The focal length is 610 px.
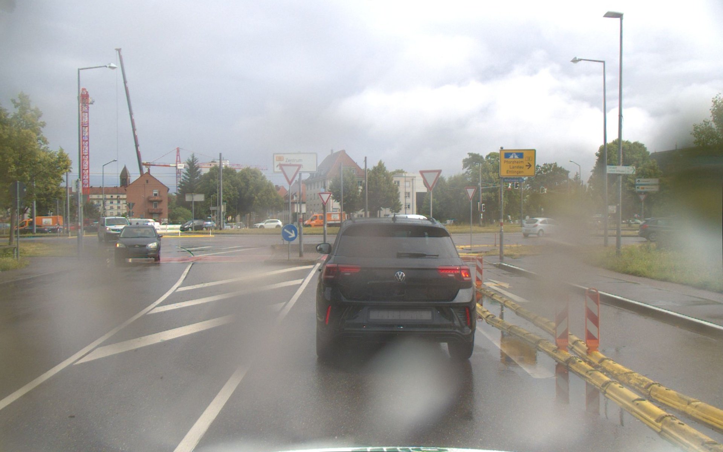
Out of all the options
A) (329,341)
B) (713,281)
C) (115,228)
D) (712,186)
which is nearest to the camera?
(329,341)

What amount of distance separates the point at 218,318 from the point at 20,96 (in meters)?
33.0

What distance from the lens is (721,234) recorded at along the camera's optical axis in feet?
80.1

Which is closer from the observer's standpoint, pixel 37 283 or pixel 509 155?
pixel 37 283

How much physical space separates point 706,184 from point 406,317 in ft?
74.0

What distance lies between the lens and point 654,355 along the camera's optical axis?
702 centimetres

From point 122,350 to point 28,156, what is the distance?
114ft

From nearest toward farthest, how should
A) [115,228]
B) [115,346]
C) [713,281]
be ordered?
[115,346] → [713,281] → [115,228]

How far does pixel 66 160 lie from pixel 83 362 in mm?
32331

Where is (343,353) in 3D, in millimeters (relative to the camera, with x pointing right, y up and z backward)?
(-238, -1266, -6184)

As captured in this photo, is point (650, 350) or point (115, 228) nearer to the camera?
point (650, 350)

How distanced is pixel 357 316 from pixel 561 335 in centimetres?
240

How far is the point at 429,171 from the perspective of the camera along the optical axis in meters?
21.4

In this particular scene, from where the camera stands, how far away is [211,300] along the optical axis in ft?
39.3

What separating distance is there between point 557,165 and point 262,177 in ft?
40.0

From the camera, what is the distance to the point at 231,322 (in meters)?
9.25

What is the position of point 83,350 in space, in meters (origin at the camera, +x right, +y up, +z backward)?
(-3.50, -1.50, -7.50)

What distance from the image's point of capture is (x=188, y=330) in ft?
28.1

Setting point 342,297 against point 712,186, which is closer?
point 342,297

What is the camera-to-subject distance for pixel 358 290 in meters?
6.27

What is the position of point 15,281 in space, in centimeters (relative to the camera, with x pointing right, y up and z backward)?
(-966, -154, -1670)

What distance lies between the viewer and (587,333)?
708 centimetres

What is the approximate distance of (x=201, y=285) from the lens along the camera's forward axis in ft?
49.4
